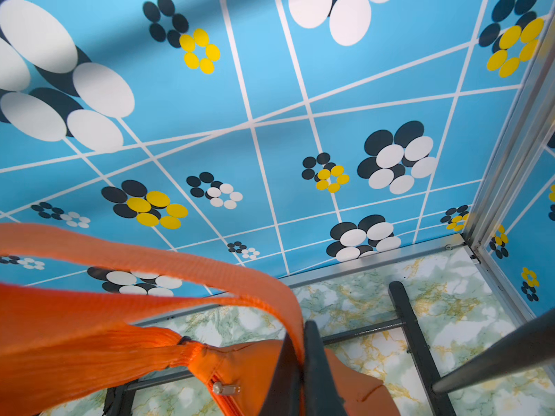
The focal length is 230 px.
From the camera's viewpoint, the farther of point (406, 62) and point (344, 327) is point (344, 327).
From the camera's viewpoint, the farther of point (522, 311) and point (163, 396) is point (163, 396).
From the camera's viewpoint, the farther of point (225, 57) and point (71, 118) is point (71, 118).
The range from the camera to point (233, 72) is 255 mm.
